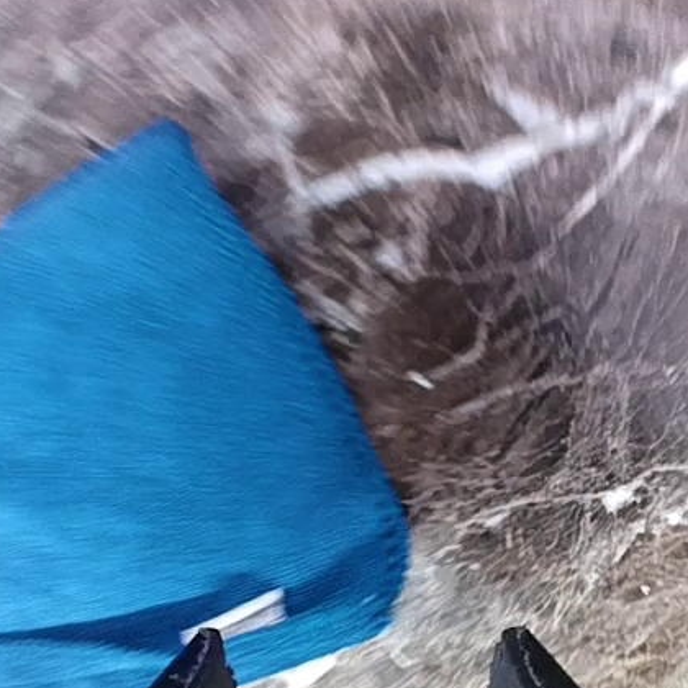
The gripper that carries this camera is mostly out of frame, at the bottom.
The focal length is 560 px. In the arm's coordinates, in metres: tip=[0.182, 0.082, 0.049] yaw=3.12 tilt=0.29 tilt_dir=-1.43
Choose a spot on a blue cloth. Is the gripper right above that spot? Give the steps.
Blue cloth: pixel (110, 446)
Going straight down, the gripper lands at: (370, 563)
Gap right in the image ~ -0.065 m
Gap up in the image ~ 0.028 m
Image right, in the arm's axes = (cos(yaw), sin(yaw)) = (cos(3.12), sin(3.12)) = (-1.000, 0.022)
Image up, in the arm's axes = (-sin(yaw), cos(yaw)) = (-0.022, -1.000)
Move = gap right * image right + gap up * image up = -0.065 * (-1.000, 0.022) + 0.028 * (-0.022, -1.000) = (0.064, -0.029) m
Goal = tip + move = (0.182, 0.082) + (0.064, -0.029) = (0.246, 0.053) m
Distance to move = sqrt(0.064**2 + (-0.029)**2) = 0.070 m
Lined up (within 0.02 m)? 0.070 >= 0.02, so no
